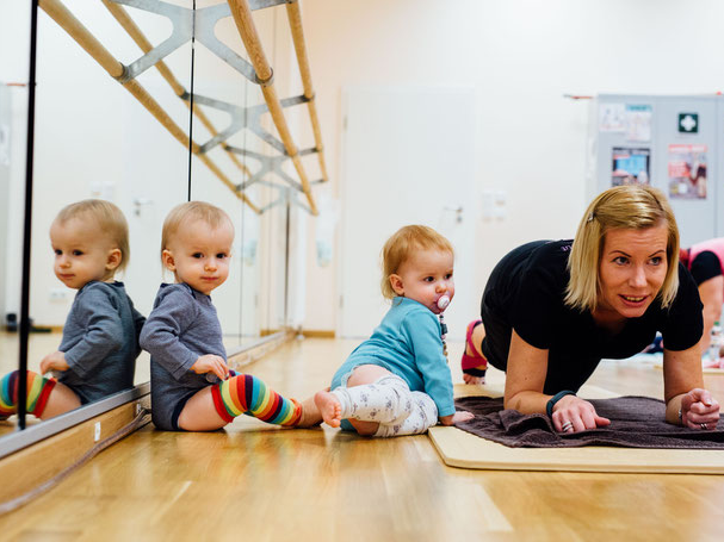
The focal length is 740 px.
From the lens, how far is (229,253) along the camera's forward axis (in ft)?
4.97

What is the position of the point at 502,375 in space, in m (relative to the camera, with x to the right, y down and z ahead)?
(0.54, 0.40, 2.82)

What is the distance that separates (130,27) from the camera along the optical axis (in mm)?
1654

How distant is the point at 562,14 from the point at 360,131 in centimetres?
174

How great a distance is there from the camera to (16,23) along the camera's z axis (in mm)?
1139

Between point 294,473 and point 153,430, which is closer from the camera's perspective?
point 294,473

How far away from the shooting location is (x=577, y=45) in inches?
218

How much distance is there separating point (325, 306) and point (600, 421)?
4.17m

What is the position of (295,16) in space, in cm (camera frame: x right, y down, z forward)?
(-18, -69, 201)

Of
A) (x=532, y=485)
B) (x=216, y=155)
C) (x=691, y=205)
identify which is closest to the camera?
(x=532, y=485)

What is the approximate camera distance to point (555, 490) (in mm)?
1021

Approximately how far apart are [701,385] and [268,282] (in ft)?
9.13

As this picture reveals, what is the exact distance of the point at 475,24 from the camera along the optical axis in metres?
5.56

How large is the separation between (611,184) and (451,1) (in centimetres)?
185

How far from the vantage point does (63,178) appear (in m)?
1.73

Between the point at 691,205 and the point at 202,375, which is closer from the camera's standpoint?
the point at 202,375

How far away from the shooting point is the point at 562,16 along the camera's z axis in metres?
5.55

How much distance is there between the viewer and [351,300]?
217 inches

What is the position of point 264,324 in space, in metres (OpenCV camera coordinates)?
(-0.52, 0.28, 3.89)

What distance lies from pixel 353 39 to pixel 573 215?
82.5 inches

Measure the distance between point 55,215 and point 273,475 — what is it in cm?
61

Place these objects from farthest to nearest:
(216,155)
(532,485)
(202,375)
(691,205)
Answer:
(691,205) → (216,155) → (202,375) → (532,485)

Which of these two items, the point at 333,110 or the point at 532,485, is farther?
the point at 333,110
